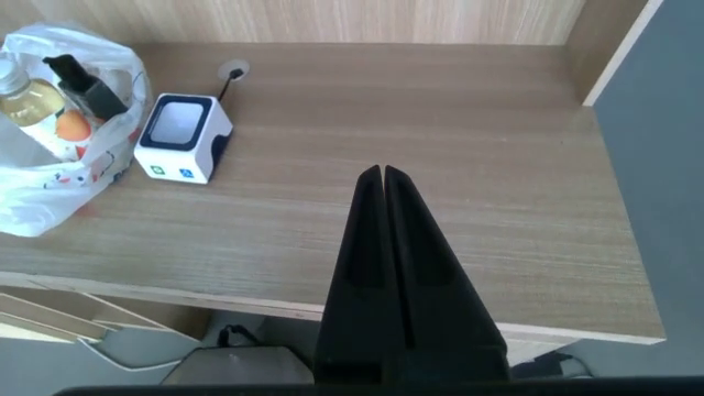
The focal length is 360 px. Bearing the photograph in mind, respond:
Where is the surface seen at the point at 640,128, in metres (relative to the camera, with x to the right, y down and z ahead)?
(1.166, -0.274, 1.436)

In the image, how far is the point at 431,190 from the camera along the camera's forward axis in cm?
47.8

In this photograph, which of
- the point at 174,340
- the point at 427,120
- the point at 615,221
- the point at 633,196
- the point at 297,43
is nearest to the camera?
the point at 615,221

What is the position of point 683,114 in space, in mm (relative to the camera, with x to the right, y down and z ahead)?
(1364, -334, 1465)

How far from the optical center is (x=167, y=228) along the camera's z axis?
47.0 cm

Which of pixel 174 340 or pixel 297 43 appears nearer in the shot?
pixel 297 43

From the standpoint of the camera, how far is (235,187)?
499mm

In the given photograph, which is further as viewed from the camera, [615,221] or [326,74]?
[326,74]

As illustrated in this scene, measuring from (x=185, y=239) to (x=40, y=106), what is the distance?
0.759ft

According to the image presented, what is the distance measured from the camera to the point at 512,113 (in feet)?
1.788

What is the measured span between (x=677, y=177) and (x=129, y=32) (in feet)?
5.724

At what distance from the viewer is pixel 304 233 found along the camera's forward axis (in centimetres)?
45.4

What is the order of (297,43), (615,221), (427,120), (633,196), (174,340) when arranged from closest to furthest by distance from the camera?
(615,221)
(427,120)
(297,43)
(174,340)
(633,196)

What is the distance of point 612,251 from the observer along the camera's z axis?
0.421 m

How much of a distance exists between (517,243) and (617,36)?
1.005 ft

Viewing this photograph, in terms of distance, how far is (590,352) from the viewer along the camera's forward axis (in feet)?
3.320

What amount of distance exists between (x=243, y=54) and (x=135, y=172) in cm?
29.0

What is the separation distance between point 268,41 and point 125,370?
0.992m

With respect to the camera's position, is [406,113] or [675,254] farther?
[675,254]

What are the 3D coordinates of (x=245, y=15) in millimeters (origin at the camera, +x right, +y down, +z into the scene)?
(-181, -311, 618)

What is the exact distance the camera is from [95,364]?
103.1 cm

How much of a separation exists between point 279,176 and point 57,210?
0.293 meters

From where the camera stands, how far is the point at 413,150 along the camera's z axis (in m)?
0.518
